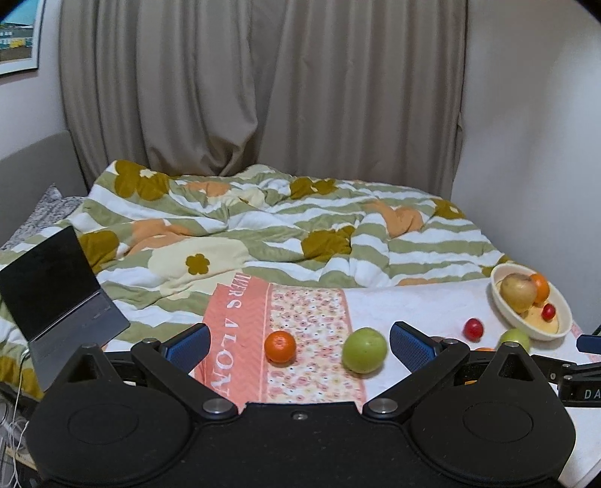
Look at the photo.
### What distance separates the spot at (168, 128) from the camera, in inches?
43.9

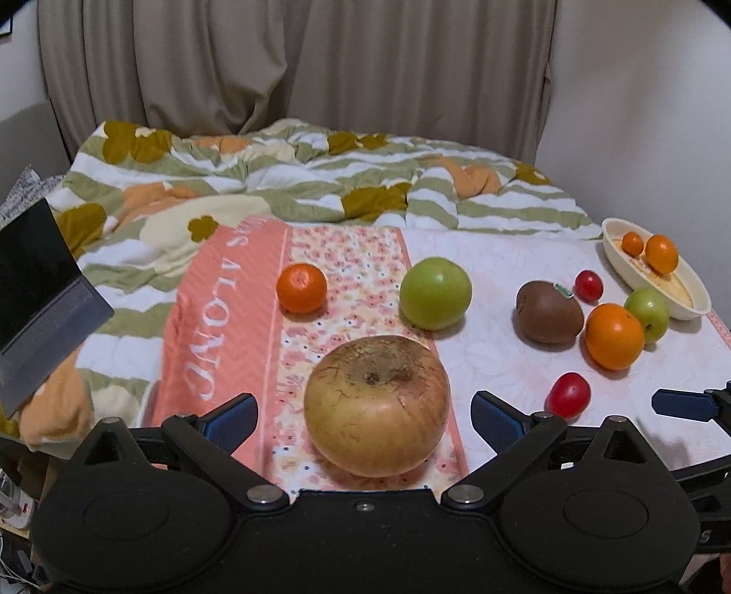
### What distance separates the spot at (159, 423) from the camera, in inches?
5.6

